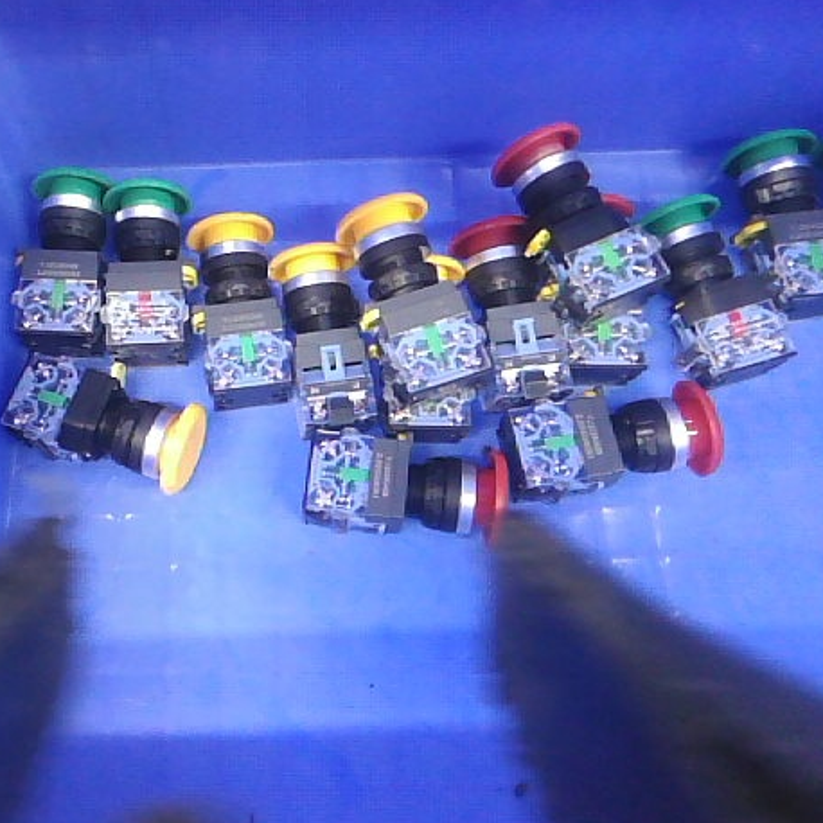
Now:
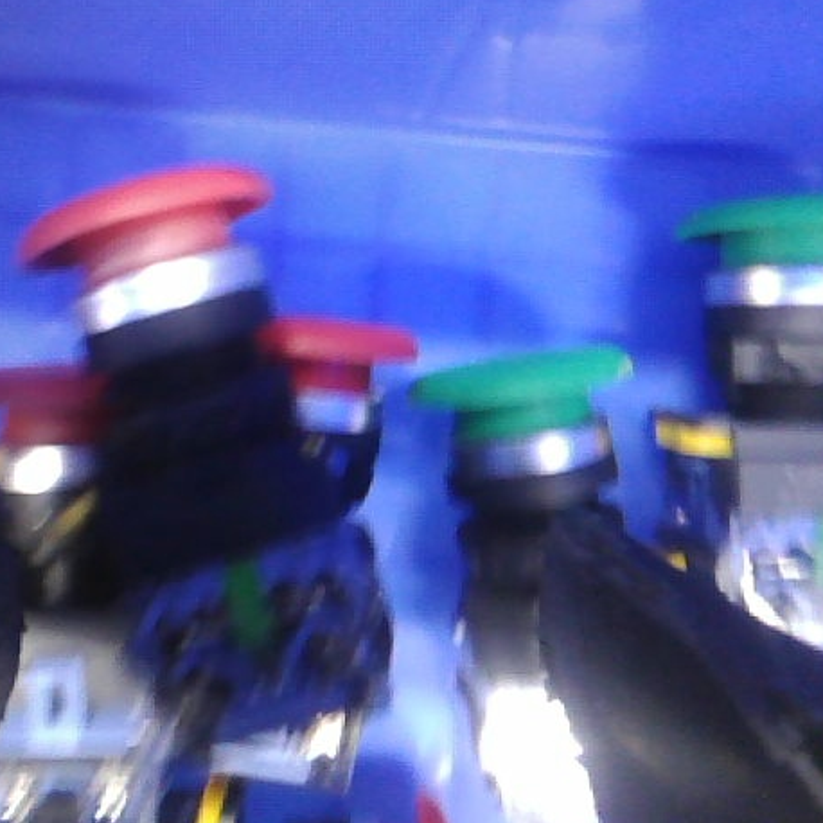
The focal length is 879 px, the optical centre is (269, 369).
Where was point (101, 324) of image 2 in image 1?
[535, 177]
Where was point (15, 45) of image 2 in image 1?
[450, 126]
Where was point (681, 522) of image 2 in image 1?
[755, 265]
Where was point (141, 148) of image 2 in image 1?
[485, 170]
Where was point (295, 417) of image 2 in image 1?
[606, 202]
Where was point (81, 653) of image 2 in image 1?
[532, 314]
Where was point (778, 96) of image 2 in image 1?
[744, 102]
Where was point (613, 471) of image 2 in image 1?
[722, 233]
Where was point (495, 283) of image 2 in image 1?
[648, 200]
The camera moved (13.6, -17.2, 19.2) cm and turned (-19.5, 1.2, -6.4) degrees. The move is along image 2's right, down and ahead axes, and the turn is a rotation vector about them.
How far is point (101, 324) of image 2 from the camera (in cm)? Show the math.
Same point in image 1: (535, 177)
Lens distortion: small
Corrected for the turn = (535, 177) rotated by (19.5, -1.2, 6.4) degrees = (592, -136)
Parallax in x = 592 - 101 = 491 px
Pixels from centre = 592 - 269 = 323 px
Depth = (focal length * move right - pixels from centre * move ahead) / parallax = (879 * 13.6 - 323 * 19.2) / 491 = (11954.4 - 6201.6) / 491 = 5752.8 / 491 = 11.7 cm
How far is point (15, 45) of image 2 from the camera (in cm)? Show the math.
Same point in image 1: (450, 126)
Lens distortion: small
Corrected for the turn = (450, 126) rotated by (19.5, -1.2, 6.4) degrees = (509, -216)
Parallax in x = 509 - 15 = 494 px
Pixels from centre = 509 - 269 = 240 px
Depth = (focal length * move right - pixels from centre * move ahead) / parallax = (879 * 13.6 - 240 * 19.2) / 494 = (11954.4 - 4608) / 494 = 7346.4 / 494 = 14.9 cm
